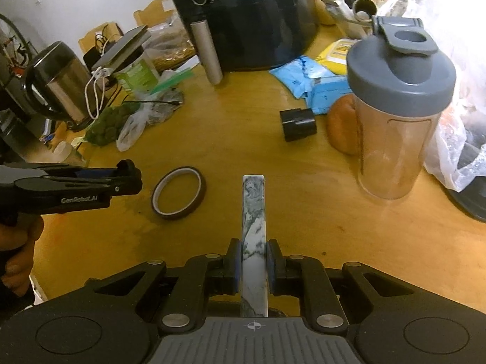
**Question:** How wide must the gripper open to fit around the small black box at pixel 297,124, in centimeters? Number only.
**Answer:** 4.6

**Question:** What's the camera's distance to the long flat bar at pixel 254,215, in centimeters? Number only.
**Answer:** 13.1

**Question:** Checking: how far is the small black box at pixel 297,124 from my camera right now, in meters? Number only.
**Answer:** 0.345

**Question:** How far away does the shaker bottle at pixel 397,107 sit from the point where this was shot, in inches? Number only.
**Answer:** 6.1

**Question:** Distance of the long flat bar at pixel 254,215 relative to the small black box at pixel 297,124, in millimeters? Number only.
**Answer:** 241

